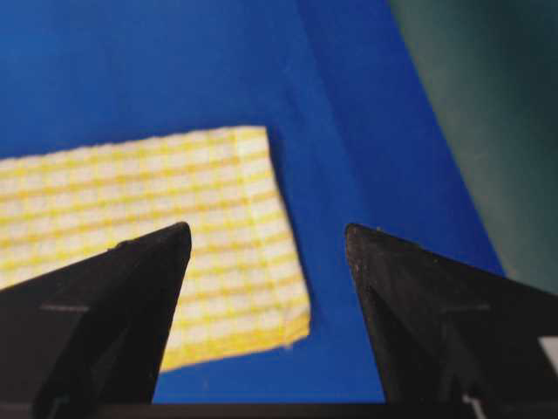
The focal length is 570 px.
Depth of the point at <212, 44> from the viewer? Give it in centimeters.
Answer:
around 39.2 cm
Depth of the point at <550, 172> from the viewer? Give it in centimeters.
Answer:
around 36.0 cm
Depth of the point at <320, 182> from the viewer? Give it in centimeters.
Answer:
around 36.1 cm
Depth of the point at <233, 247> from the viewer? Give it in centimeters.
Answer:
around 32.8 cm
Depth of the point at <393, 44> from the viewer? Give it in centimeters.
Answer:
around 41.4 cm
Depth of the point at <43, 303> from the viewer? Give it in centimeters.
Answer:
around 8.9 cm
